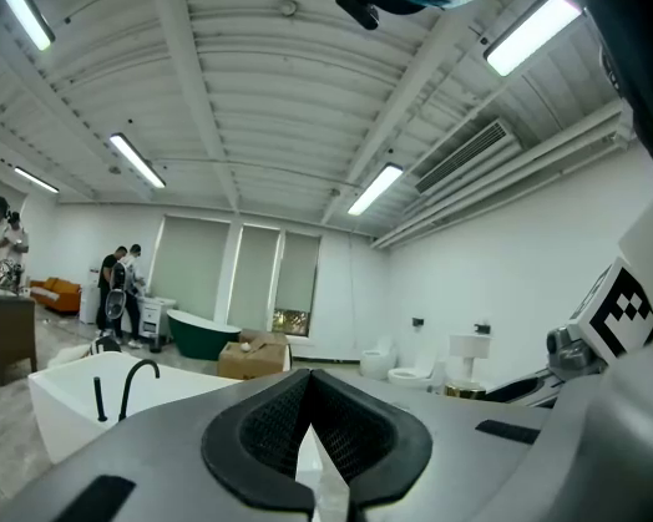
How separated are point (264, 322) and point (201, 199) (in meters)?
2.62

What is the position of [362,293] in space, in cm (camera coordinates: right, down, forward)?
(71.9, 64.4, 373.7)

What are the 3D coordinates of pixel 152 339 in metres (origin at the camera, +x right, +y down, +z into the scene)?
(-2.766, 1.220, 2.119)

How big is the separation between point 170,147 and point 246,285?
8.322 feet

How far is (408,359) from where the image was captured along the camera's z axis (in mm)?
2816

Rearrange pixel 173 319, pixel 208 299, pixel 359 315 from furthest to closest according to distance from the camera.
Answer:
pixel 359 315
pixel 208 299
pixel 173 319

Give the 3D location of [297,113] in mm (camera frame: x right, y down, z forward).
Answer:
(-245, -1419, 1569)

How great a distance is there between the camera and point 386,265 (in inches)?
157.81

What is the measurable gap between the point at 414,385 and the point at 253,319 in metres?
2.77

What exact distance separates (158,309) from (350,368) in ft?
11.34

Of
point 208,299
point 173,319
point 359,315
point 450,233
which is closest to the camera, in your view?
point 173,319

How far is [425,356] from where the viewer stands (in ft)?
7.05

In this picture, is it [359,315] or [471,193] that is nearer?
[471,193]

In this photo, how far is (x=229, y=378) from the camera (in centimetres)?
163.9

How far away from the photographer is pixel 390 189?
2617 millimetres

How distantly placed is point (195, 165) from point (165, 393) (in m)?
2.80

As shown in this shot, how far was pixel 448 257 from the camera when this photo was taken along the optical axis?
2.59 m

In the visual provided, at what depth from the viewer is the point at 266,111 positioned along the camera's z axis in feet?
5.01

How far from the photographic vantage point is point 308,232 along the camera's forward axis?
377.0 cm

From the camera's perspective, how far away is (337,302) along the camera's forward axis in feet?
11.76

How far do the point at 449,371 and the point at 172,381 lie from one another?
9.718 feet

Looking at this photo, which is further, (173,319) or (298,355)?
(298,355)

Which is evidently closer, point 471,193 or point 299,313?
point 471,193
